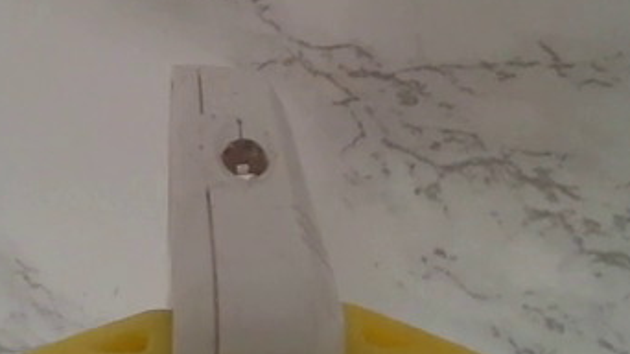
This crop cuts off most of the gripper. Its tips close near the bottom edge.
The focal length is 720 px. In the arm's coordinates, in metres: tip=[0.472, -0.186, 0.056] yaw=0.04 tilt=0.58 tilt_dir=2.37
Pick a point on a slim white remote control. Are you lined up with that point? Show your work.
Slim white remote control: at (242, 270)
Spot straight below the gripper: (350, 252)
Error right in the picture ≈ 0.011 m (measured in the arm's xy plane; from this camera angle, the point appears left of the landing spot)
Error up in the picture ≈ 0.019 m (measured in the arm's xy plane; from this camera angle, the point appears below the landing spot)
Picture right, in the arm's axes = (cos(yaw), sin(yaw)) = (cos(0.04), sin(0.04)) = (0.999, 0.040)
Picture up, in the arm's axes = (-sin(yaw), cos(yaw)) = (-0.040, 0.999)
Move = error right × picture right + error up × picture up = 0.011 × (0.999, 0.040) + 0.019 × (-0.040, 0.999) = (0.010, 0.019) m
Target = tip + move = (0.472, -0.186) + (0.010, 0.019) = (0.482, -0.167) m
Distance to move = √(0.010² + 0.019²) = 0.021 m
Lined up (within 0.02 m)? 0.021 ≥ 0.02, so no
